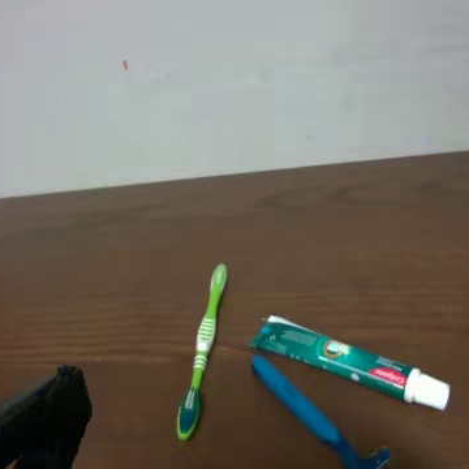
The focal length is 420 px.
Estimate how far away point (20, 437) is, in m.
0.072
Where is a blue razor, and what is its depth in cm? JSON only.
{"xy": [276, 382], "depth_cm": 28.0}
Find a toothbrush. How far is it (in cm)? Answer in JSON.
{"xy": [189, 405], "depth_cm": 27.6}
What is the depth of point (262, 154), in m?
0.599
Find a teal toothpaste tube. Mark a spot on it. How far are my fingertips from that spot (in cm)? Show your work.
Where the fingertips would meet: pixel (273, 385), depth ≈ 9.5 cm
Teal toothpaste tube: pixel (284, 338), depth ≈ 31.6 cm
Forward = object depth - fingertip depth = 31.6 - 9.5 = 22.1 cm
Right of the fingertips ≈ 0.6 cm
Down from the fingertips ≈ 4.3 cm
Straight-line distance = √(forward² + right² + down²) = √(22.1² + 0.6² + 4.3²) = 22.5 cm
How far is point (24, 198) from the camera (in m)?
0.630
